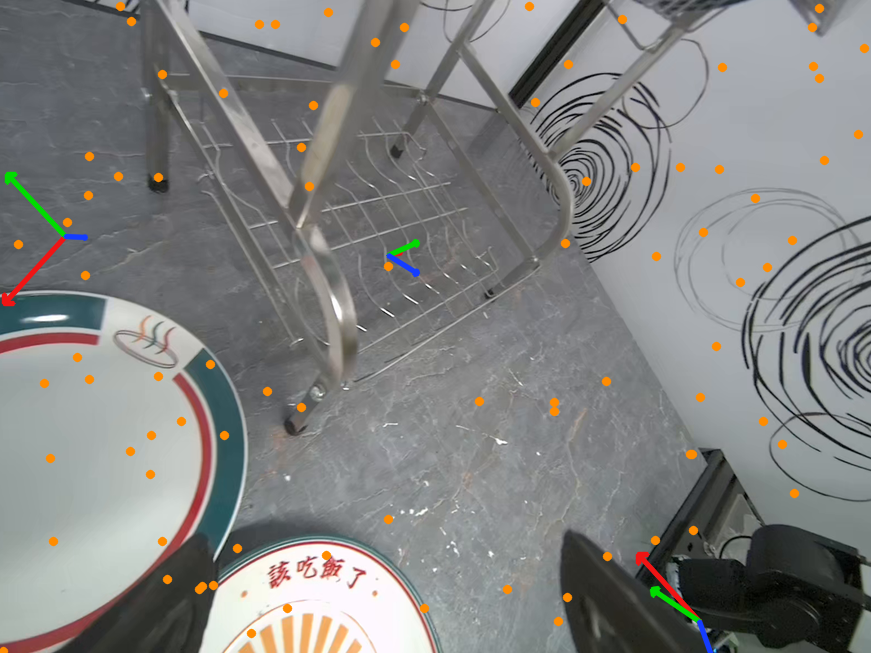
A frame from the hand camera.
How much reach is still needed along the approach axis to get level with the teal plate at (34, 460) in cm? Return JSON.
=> {"answer_cm": 10.2}
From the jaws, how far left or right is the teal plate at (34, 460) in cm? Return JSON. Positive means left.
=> {"left_cm": 20.2}
